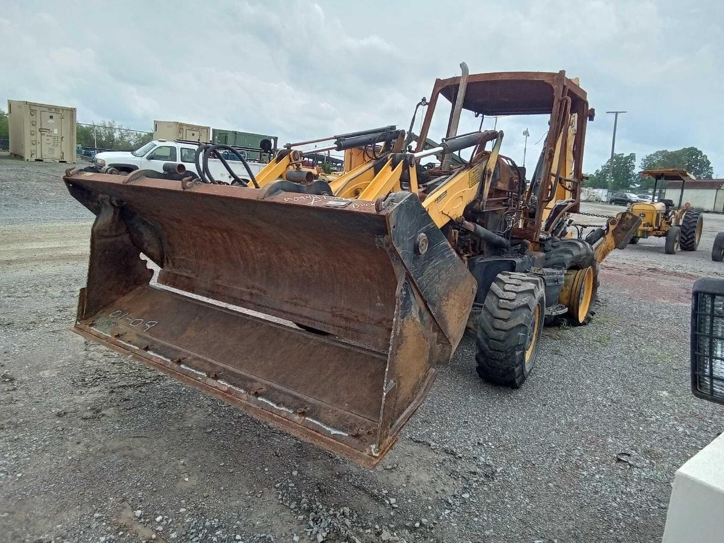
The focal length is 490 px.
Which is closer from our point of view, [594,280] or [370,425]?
[370,425]

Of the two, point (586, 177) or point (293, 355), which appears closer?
point (293, 355)

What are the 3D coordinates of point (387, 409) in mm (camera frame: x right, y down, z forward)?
(117, 627, 2234)

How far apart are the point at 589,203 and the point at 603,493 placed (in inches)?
1594

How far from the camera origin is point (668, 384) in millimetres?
4047

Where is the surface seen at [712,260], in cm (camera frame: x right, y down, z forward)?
(894, -28, 1252)

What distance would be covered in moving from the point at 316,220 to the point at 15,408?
2319mm

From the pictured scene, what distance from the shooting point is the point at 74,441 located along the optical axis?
279cm

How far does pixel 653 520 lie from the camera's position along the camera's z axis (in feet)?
7.93

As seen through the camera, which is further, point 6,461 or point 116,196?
point 116,196

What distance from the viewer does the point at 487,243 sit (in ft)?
15.5

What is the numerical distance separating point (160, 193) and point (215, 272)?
865 millimetres

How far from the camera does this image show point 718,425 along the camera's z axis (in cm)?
334

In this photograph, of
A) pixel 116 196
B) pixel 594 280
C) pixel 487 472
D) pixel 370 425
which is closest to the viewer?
pixel 370 425

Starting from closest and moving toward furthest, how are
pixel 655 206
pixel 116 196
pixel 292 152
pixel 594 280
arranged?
1. pixel 116 196
2. pixel 292 152
3. pixel 594 280
4. pixel 655 206

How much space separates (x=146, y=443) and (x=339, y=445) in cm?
132

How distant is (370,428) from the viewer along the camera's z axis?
2289 mm

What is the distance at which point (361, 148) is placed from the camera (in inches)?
204

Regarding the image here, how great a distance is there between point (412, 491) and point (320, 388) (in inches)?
27.9

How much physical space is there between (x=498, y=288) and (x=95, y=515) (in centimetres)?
282

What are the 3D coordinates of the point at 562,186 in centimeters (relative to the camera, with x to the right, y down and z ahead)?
(240, -103, 590)

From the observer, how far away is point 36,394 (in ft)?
10.7

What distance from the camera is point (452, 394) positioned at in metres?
3.64
